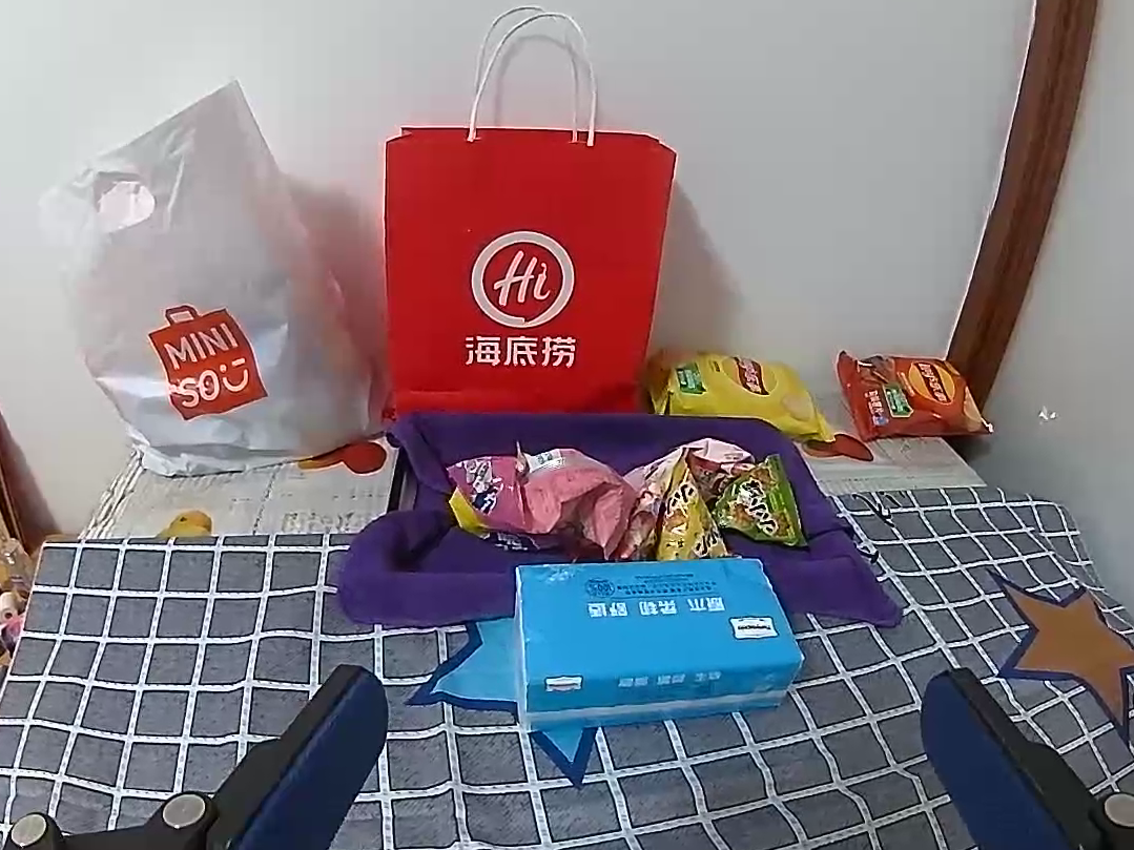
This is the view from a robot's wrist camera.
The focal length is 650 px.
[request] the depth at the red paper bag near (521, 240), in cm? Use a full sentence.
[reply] The range from the camera to the red paper bag near (521, 240) is 48.1 centimetres.
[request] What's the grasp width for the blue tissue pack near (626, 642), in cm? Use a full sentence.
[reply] The blue tissue pack near (626, 642) measures 9.3 centimetres across.
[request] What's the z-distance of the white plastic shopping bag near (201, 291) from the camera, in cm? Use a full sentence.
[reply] Relative to the camera, the white plastic shopping bag near (201, 291) sits at a depth of 37.9 centimetres.
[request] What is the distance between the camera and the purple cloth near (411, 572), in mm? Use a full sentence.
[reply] The camera sees the purple cloth near (411, 572) at a depth of 381 millimetres.
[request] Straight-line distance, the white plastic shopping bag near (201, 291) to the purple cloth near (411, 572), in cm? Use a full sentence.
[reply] The distance separating the white plastic shopping bag near (201, 291) and the purple cloth near (411, 572) is roughly 27.2 centimetres.
